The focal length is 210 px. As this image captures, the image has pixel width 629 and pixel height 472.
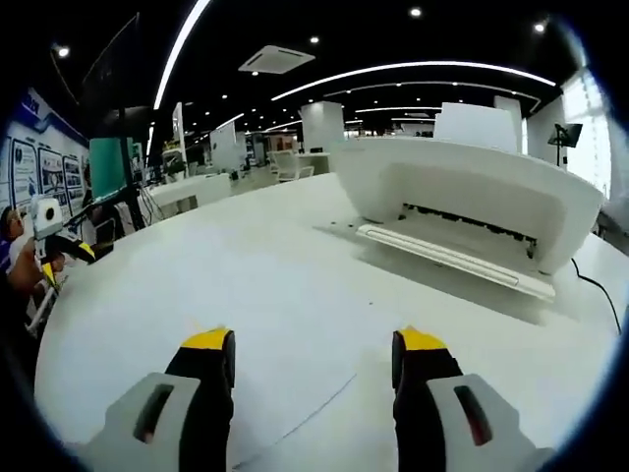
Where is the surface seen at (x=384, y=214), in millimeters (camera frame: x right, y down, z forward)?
(117, -40, 325)

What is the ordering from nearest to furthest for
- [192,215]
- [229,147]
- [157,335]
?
[157,335] < [192,215] < [229,147]

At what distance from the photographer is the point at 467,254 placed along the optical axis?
20.1 centimetres

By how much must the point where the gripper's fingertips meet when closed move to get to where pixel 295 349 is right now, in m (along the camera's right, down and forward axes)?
(-0.025, 0.029, 0.014)

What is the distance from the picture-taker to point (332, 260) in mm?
257

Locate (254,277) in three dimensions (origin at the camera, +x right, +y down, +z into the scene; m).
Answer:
(-0.071, 0.046, 0.236)

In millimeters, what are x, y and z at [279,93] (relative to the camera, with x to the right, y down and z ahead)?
(-845, -3604, 4163)

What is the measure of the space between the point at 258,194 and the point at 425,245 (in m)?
0.579

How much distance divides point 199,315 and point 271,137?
218.56 inches

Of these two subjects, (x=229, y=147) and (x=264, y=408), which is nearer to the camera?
(x=264, y=408)

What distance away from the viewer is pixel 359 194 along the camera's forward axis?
1.073 ft

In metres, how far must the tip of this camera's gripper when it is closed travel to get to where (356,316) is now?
0.051

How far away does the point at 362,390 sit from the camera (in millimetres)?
105

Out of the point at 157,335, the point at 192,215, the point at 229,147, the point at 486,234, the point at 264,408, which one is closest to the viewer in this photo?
the point at 264,408

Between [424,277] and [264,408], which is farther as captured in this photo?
[424,277]

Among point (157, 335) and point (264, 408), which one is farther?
point (157, 335)

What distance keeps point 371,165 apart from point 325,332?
0.726 ft

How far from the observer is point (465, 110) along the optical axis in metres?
0.344

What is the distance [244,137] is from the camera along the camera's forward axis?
4.611 metres

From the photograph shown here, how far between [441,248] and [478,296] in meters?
0.070

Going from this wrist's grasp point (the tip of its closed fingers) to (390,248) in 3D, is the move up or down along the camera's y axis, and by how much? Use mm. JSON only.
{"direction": "up", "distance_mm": 43}

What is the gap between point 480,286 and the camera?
170mm

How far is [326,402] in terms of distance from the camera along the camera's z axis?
3.92 inches

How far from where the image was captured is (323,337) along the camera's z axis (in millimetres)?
151

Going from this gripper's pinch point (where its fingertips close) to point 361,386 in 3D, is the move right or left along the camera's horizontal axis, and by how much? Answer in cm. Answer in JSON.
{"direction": "right", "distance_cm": 2.0}

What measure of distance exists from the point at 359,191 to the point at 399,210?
7.8 cm

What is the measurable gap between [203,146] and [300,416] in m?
5.651
